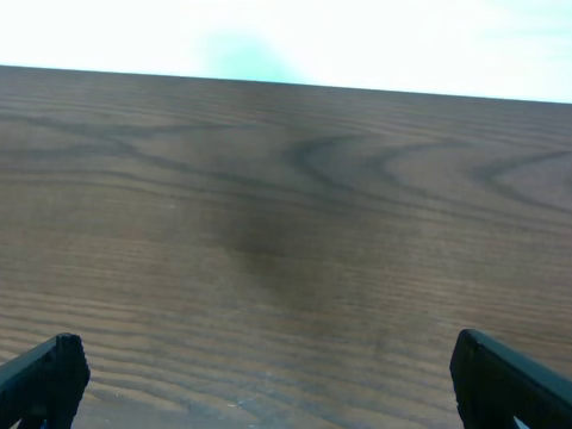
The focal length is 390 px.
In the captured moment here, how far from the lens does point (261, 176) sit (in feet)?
1.330

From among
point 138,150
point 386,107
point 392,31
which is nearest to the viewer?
point 392,31

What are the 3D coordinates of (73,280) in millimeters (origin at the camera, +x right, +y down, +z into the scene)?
(-203, 63, 353)

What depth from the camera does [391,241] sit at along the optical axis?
1.247 ft

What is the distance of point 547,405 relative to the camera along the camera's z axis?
6.7 cm

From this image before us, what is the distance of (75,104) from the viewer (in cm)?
43.9

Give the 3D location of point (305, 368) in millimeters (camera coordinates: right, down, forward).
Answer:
(16, 131, 329)

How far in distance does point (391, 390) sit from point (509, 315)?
0.417ft

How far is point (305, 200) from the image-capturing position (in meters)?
0.395

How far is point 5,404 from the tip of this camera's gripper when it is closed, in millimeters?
52

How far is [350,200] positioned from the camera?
0.397 metres

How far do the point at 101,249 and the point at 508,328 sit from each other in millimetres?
381

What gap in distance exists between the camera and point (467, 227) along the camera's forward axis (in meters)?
0.389

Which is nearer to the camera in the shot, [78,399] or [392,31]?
[78,399]

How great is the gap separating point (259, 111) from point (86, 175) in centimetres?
20.2

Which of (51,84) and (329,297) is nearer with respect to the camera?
(329,297)

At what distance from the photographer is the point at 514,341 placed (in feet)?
1.132

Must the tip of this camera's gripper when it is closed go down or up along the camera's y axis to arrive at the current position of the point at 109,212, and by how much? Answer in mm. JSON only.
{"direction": "up", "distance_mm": 36}

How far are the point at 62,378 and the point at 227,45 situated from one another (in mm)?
396

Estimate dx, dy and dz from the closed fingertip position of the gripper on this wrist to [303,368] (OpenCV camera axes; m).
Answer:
(0.022, 0.097, 0.234)

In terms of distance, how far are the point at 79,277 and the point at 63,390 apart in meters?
0.311

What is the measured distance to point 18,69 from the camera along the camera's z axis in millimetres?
461

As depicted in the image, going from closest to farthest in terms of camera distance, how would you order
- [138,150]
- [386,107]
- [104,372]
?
1. [104,372]
2. [138,150]
3. [386,107]

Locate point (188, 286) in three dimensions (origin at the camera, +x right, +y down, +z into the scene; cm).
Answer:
(-9.1, 6.7, 35.5)

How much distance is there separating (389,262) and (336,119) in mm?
170

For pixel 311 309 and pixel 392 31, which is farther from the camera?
pixel 392 31

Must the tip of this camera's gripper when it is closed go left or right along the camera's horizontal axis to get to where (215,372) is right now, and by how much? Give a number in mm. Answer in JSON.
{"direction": "left", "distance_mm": 53}
